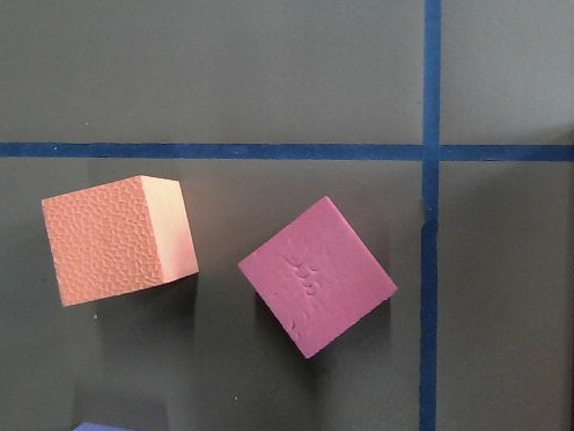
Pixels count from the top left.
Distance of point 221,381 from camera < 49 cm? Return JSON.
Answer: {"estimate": true}
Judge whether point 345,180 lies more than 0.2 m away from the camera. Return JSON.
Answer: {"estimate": true}
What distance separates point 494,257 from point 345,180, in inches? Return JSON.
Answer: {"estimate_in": 4.0}
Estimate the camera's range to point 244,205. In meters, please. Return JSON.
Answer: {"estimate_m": 0.342}
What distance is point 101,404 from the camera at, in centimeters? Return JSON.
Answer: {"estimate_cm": 35.6}
